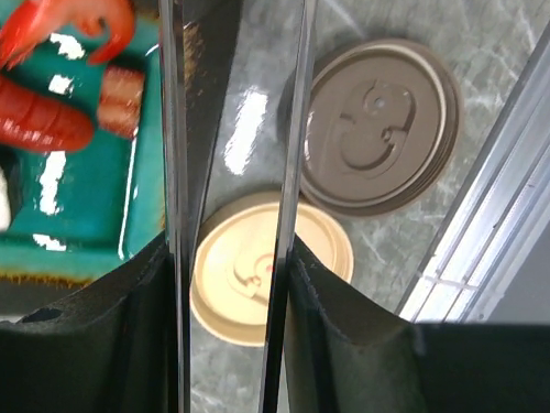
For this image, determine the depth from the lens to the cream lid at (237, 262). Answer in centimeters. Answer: 30.0
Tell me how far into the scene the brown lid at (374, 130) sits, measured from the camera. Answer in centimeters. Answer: 28.4
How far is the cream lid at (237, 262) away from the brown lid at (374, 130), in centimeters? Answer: 12.8
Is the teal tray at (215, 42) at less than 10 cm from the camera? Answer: No.
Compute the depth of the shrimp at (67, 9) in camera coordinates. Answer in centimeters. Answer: 18.9
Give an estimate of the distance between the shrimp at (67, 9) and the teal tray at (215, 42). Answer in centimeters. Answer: 7.2
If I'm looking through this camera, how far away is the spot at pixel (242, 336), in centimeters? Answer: 31.8
